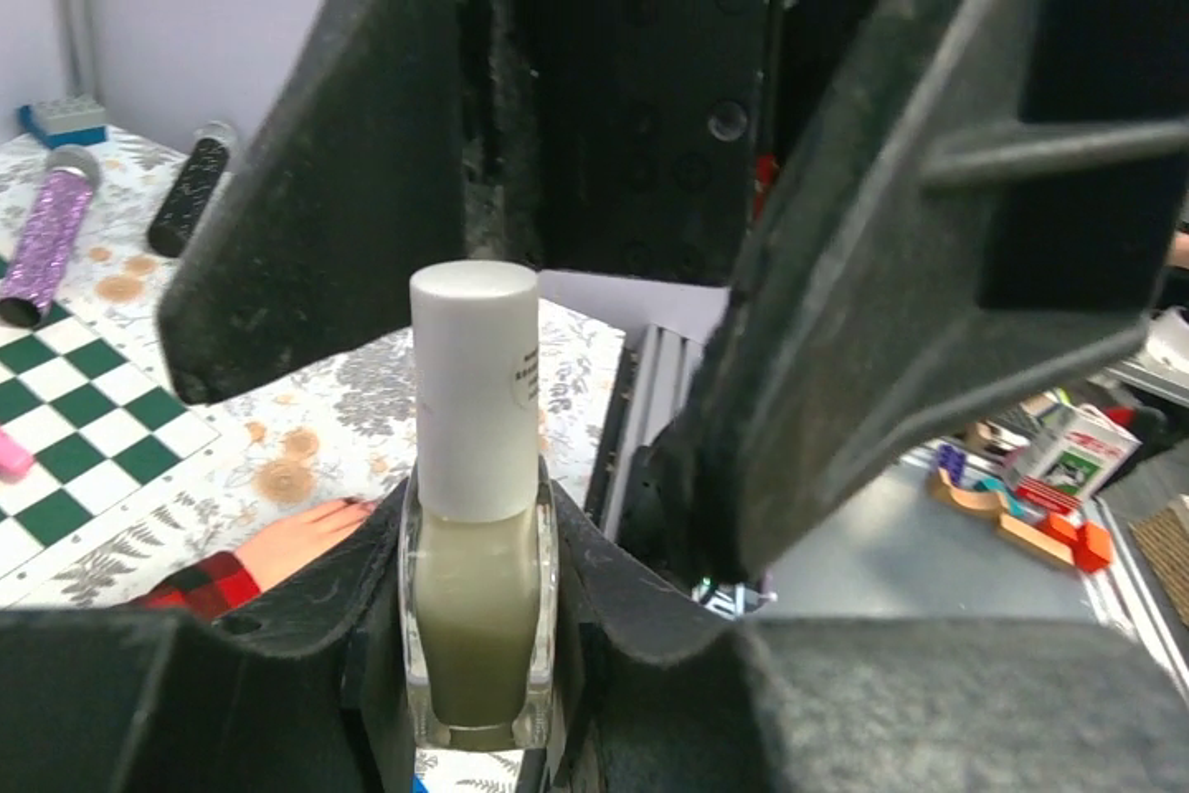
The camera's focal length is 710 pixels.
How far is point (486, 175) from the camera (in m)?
0.117
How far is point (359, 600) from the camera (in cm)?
8.5
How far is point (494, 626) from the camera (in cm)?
9.1
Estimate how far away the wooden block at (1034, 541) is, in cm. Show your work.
Physical span ≈ 8.3 cm
Opposite edges: (1000, 522), (1074, 564)
Span in pixels = sqrt((1074 - 1000)^2 + (564 - 522)^2) = 85 px
Distance = focal length * physical span / span in pixels = 710 * 8.3 / 85 = 69.3 cm
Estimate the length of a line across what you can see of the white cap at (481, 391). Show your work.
Physical span ≈ 1.5 cm
Opposite edges: (416, 392), (536, 391)
Span in pixels = sqrt((536 - 416)^2 + (392 - 391)^2) = 120 px
